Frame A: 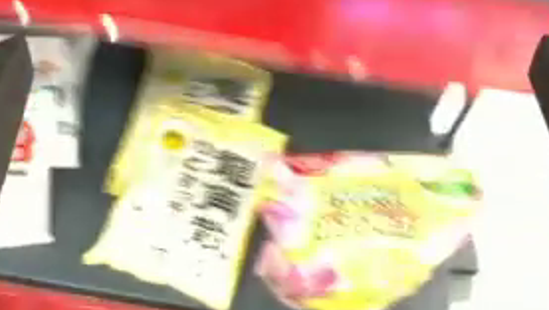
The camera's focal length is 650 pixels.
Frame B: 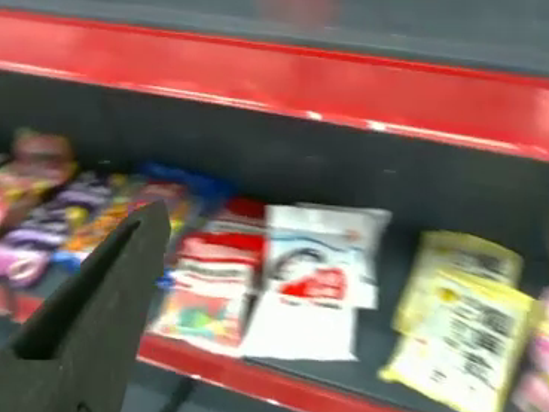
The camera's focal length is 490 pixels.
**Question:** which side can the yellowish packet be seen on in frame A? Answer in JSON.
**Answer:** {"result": "left"}

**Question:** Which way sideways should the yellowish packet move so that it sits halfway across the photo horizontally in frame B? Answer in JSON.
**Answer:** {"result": "left"}

